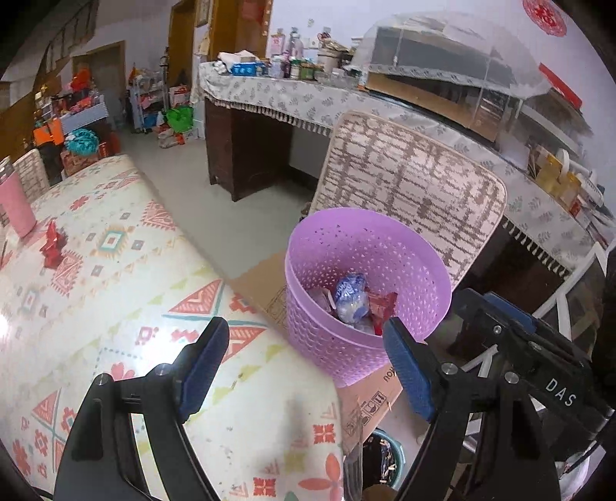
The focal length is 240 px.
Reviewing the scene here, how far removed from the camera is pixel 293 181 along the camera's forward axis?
1900 millimetres

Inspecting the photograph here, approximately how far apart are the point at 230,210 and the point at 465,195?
145.8cm

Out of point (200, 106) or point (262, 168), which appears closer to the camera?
point (262, 168)

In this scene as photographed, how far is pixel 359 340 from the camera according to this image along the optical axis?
20.3 centimetres

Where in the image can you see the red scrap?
(54, 243)

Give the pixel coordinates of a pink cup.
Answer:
[15, 204]

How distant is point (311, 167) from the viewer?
67.57 inches

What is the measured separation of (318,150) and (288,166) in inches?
13.03

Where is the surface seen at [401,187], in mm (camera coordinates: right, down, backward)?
(197, -143, -449)

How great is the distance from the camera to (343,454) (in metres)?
0.140

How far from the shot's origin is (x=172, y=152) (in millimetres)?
2189

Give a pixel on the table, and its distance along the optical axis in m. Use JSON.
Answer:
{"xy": [116, 308], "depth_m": 0.194}

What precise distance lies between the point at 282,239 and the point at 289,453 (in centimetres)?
131.3

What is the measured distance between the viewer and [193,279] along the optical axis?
9.44 inches

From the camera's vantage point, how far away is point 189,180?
178.7 centimetres

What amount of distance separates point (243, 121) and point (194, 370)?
1.509m

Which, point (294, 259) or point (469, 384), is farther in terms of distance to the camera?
point (294, 259)

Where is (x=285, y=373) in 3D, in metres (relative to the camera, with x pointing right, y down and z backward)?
(-0.018, 0.101, -0.186)

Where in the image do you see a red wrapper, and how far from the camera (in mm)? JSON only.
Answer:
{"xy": [381, 305], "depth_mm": 356}

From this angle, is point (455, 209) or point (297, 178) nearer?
point (455, 209)

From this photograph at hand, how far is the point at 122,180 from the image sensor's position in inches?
14.66
